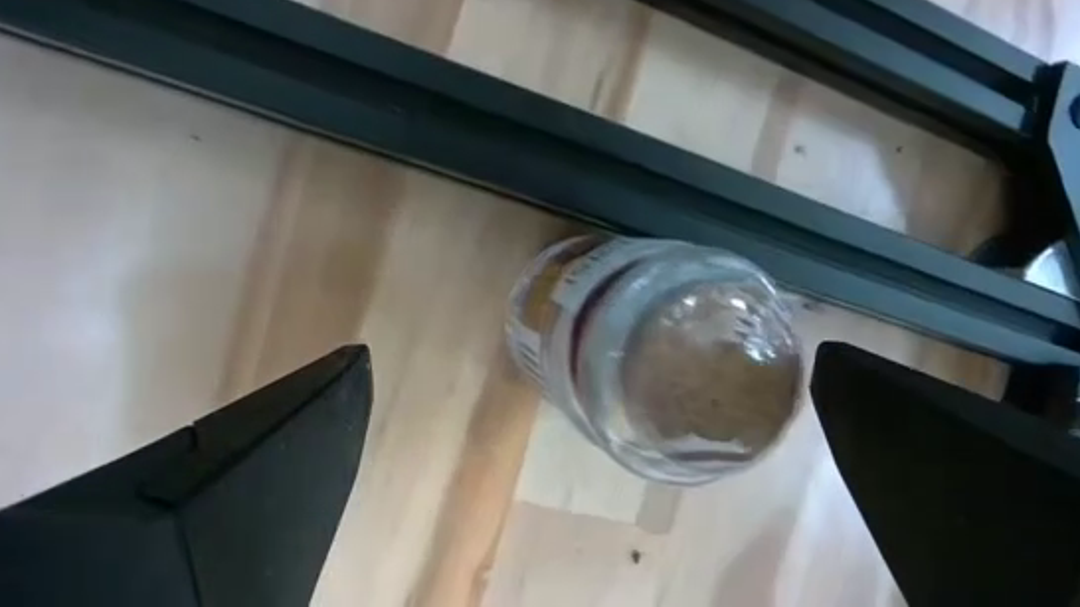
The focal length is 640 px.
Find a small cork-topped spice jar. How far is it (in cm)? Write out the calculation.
Position in the image: (651, 333)
Edge pixels: (581, 430), (742, 259)
Apparent size = sqrt((742 - 581)^2 + (430 - 259)^2) = 235 px
True size ≈ 3.9 cm
Distance = focal length * true size / apparent size = 640 * 3.9 / 235 = 10.6 cm
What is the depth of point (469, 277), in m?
0.14
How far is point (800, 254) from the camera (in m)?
0.14
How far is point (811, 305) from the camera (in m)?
0.17
